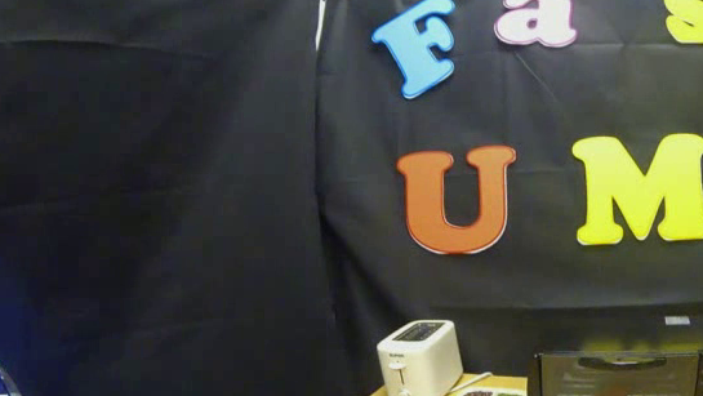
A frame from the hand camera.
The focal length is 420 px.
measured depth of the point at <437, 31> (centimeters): 104.8
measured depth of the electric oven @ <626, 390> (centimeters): 44.0
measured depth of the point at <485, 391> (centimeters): 71.0
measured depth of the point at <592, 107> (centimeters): 82.1
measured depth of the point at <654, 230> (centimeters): 71.0
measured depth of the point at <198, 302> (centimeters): 86.5
